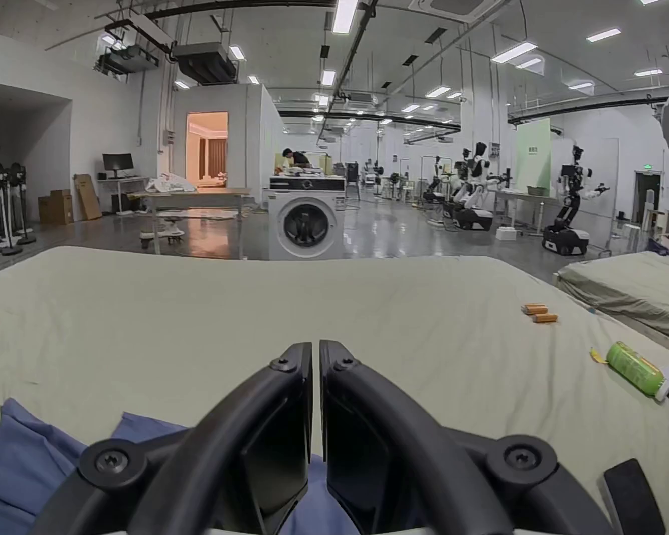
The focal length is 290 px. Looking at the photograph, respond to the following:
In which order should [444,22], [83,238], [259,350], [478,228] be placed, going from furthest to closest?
[444,22]
[478,228]
[83,238]
[259,350]

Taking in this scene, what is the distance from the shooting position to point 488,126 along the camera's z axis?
19.448ft

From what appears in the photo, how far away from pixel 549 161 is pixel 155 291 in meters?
5.646

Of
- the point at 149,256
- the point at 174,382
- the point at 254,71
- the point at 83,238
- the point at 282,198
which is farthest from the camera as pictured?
the point at 254,71

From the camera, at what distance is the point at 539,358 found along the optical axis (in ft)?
1.551

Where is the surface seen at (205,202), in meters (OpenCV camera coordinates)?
(-0.992, -0.476, 2.002)

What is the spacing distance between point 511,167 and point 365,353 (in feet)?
25.538

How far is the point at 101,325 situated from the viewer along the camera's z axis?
1.616 ft

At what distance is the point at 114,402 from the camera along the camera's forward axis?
1.059ft

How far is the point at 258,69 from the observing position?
736.7 cm

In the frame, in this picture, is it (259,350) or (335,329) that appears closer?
(259,350)

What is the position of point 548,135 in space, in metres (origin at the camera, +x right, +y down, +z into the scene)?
(3.854, -2.136, 3.745)

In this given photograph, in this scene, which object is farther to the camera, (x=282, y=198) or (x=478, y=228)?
(x=478, y=228)

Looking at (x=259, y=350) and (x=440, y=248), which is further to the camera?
(x=440, y=248)

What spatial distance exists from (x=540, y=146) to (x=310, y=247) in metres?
4.811

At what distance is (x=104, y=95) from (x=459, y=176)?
7999 mm

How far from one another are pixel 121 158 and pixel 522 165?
27.207 feet

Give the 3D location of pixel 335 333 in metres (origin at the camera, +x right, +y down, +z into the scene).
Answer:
(0.003, 0.139, 0.594)

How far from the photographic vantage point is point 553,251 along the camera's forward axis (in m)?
3.350

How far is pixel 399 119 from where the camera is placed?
7.367 meters

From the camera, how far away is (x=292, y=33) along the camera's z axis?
6.376 meters

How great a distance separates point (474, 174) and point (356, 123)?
444.0 centimetres

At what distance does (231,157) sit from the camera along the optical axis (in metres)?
6.354
